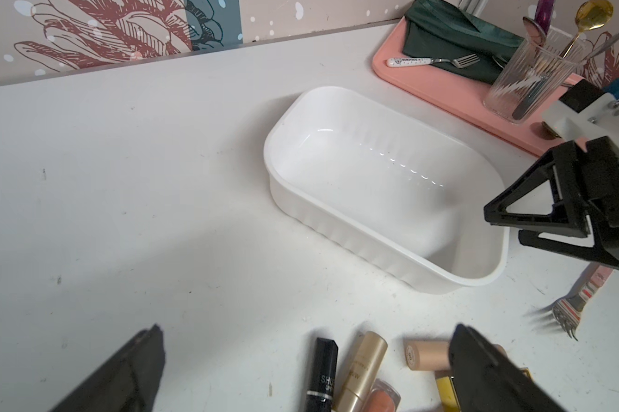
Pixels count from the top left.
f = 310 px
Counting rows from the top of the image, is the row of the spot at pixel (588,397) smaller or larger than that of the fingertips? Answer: The row number is larger for the spot at pixel (588,397).
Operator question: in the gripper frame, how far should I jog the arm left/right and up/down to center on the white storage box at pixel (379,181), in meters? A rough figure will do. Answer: Shift 0.09 m to the right and 0.10 m down.
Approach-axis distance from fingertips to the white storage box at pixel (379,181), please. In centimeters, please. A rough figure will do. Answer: 27 cm.
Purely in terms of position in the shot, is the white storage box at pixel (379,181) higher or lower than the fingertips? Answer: In the shot, the white storage box at pixel (379,181) appears higher than the fingertips.
